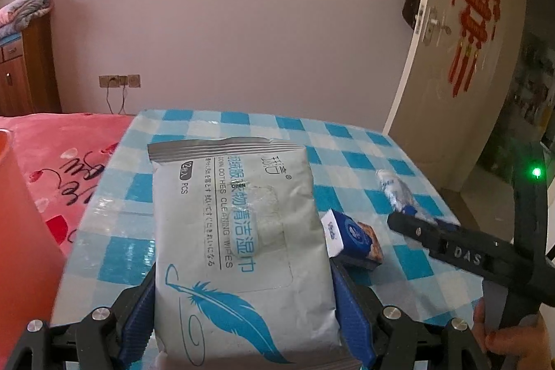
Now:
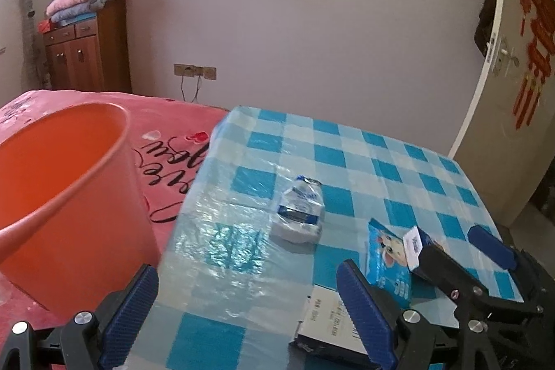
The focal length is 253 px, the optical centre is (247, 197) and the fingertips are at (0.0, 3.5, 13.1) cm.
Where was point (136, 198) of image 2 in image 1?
[34, 223]
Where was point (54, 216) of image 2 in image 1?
out of view
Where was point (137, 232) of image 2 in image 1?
[39, 258]
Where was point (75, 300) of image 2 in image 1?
out of view
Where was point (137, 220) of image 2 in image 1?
[38, 246]
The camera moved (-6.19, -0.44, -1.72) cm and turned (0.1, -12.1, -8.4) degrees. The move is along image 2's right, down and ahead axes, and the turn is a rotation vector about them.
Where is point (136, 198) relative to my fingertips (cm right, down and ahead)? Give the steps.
Same point in image 1: (34, 223)
Lens distortion: too large to triangulate
Depth ≈ 21.6 cm
Right of the camera ≈ -10.1 cm
Down from the camera ≈ 0.1 cm
Offset = (right, down, depth) − fingertips = (-10.1, 0.1, 21.6) − (0.0, 3.5, 13.1) = (-10.1, -3.4, 8.5) cm
Between the fingers? no
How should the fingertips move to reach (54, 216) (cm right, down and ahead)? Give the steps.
Same point in image 1: out of view, so can't triangulate
Depth ≈ 11.8 cm
Right of the camera ≈ -11.4 cm
Down from the camera ≈ 1.1 cm
Offset = (right, down, depth) − fingertips = (-11.4, 1.1, 11.8) − (0.0, 3.5, 13.1) = (-11.4, -2.4, -1.3) cm
Between the fingers? no
